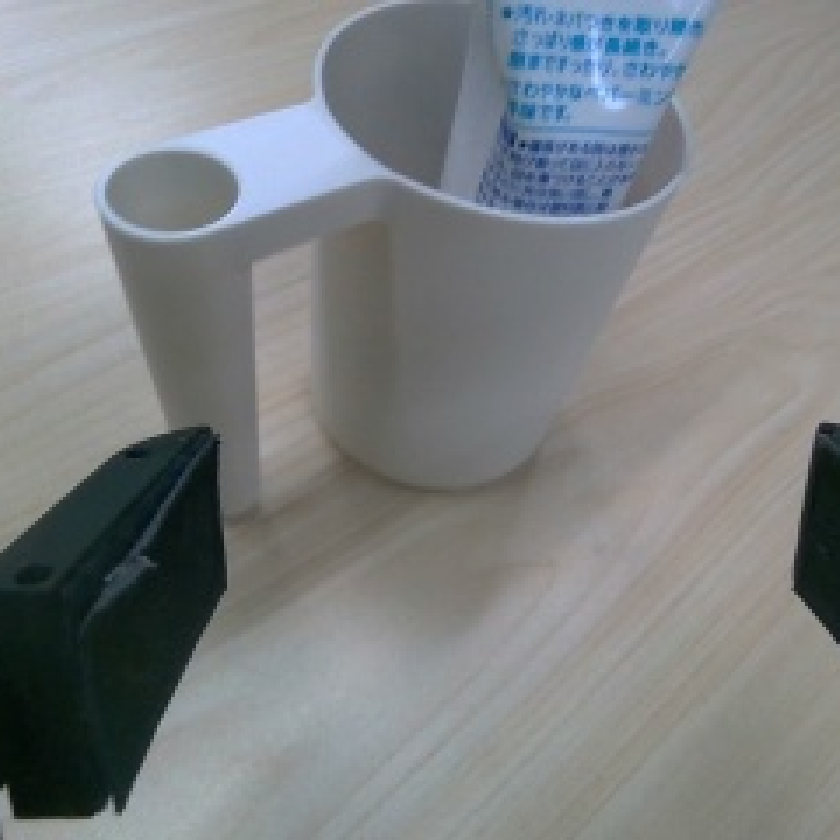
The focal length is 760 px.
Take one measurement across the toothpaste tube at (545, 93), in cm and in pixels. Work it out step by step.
Physical size ≈ 3.5 cm
Endpoints: (464, 80), (664, 114)
Apparent size = √((664 − 464)² + (114 − 80)²) = 203 px
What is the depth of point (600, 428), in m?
0.23
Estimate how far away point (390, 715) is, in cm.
17.1
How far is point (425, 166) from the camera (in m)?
0.19
